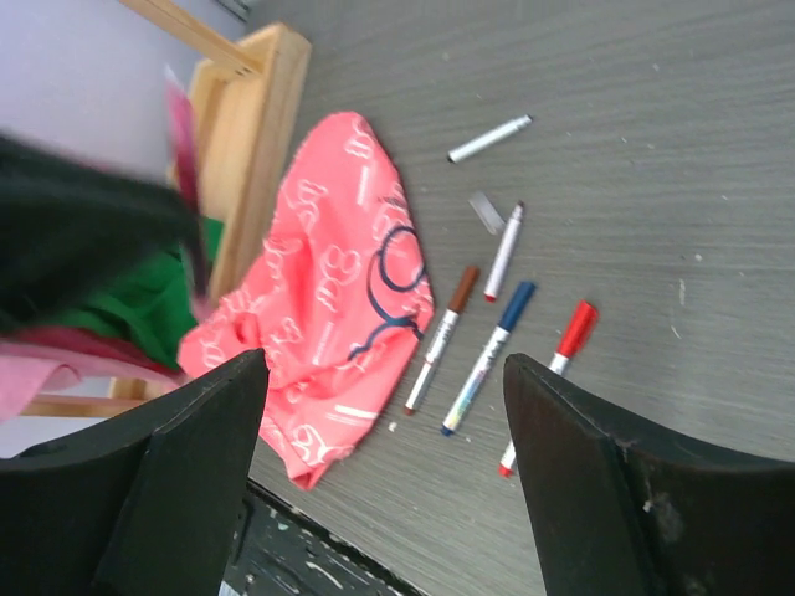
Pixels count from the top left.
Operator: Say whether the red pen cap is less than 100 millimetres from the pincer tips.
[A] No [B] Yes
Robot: [A] No
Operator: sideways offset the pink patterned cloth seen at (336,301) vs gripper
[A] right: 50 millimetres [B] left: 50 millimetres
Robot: [B] left: 50 millimetres
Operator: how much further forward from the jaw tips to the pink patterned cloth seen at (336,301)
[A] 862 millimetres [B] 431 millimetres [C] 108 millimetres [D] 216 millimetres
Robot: [D] 216 millimetres
